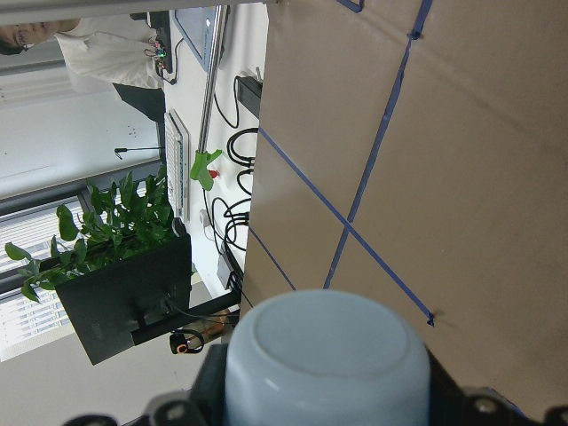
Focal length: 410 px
How much distance lies between the point at (122,61) and the point at (362,373), point to point? (Unit: centimeters)
Answer:
Straight line: 147.2 cm.
what depth is the point at (462,81) at
(Unit: centimeters)
Answer:
Close to 34.4 cm.
Please give distance of the point at (445,67) from the point at (311,56). (Unit: centimeters)
Answer:
I'd say 19.3 cm.
So how far away from us is the point at (311,56) in this picture? (Unit: centimeters)
Answer:
Roughly 50.0 cm.
